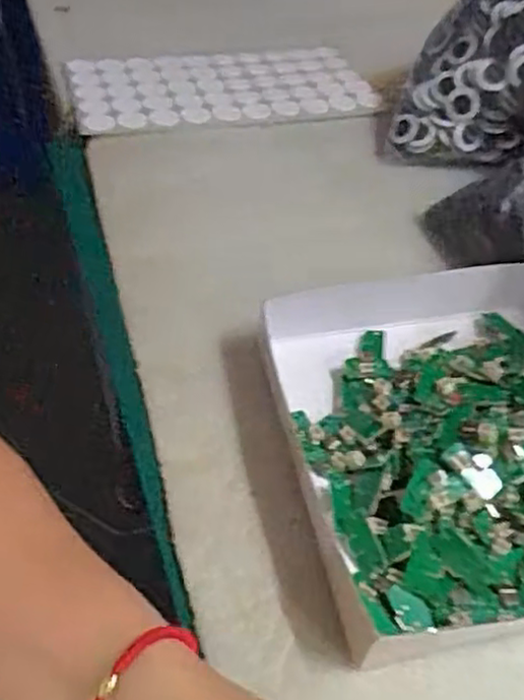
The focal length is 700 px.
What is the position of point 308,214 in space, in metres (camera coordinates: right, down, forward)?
(0.036, -0.105, 0.542)

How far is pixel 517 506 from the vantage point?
0.37 meters

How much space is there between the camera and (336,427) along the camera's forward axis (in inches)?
16.23

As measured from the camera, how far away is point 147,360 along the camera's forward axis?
454 mm

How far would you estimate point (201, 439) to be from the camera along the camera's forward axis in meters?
0.42

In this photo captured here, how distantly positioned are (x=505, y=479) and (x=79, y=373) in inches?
9.98

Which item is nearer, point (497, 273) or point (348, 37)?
point (497, 273)

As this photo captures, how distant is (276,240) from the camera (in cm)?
53.9

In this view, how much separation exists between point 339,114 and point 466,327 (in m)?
0.27

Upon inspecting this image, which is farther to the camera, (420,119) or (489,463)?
(420,119)

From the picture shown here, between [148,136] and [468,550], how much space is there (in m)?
0.41

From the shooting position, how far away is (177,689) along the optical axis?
249 millimetres

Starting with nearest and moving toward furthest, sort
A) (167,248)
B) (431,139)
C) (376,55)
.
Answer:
(167,248) < (431,139) < (376,55)

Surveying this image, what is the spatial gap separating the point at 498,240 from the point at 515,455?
0.619 ft

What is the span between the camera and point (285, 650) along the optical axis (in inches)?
13.58

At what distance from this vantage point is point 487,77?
556mm

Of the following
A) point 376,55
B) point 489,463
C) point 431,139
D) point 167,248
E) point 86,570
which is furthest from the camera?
point 376,55

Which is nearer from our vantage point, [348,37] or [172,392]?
[172,392]

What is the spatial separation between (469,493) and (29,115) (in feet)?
1.53

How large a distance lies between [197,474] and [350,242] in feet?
0.75

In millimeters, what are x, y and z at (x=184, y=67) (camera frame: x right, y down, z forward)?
(-76, -275, 667)

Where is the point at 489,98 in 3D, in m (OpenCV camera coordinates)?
(0.186, -0.205, 0.562)

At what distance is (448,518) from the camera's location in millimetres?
365
